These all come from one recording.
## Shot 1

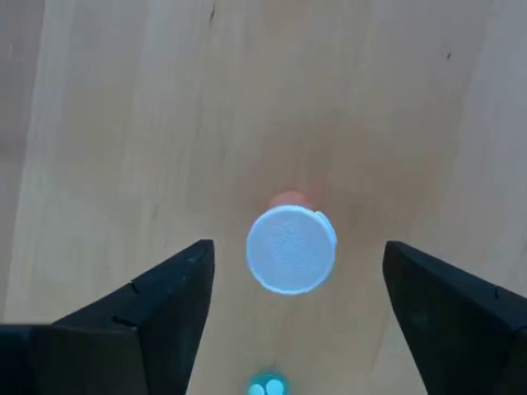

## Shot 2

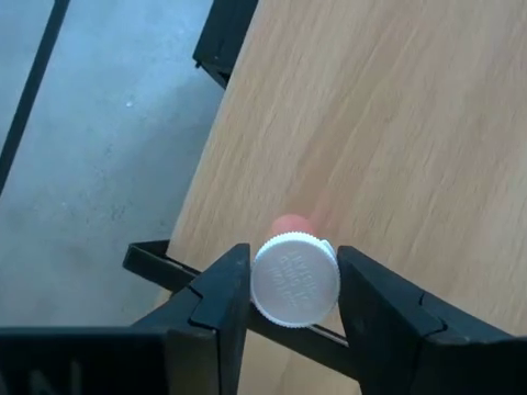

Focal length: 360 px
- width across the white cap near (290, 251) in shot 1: 0.027 meters
